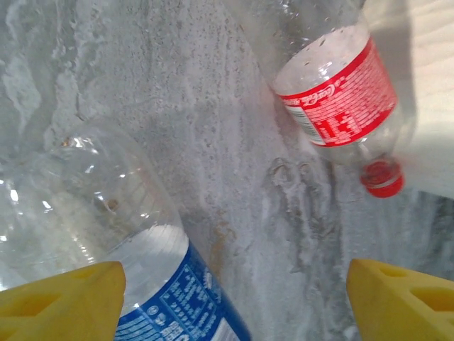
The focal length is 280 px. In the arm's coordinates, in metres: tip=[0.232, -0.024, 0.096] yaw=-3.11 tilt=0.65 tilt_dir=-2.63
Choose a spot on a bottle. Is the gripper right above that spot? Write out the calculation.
Bottle: at (314, 49)
Spot straight below the gripper: (180, 233)
Offset right in the picture ≈ 0.073 m
Offset up in the picture ≈ 0.088 m
Picture right, in the arm's axes = (cos(yaw), sin(yaw)) = (cos(-3.11), sin(-3.11)) = (-1.000, -0.032)
Picture up, in the arm's axes = (-sin(yaw), cos(yaw)) = (0.032, -1.000)
Move = offset right × picture right + offset up × picture up = 0.073 × (-1.000, -0.032) + 0.088 × (0.032, -1.000) = (-0.070, -0.090) m
Goal = tip + move = (0.232, -0.024) + (-0.070, -0.090) = (0.162, -0.114) m
Length of the move = √((-0.070)² + (-0.090)²) = 0.114 m
Lined up (within 0.02 m)? 0.114 ≥ 0.02, so no
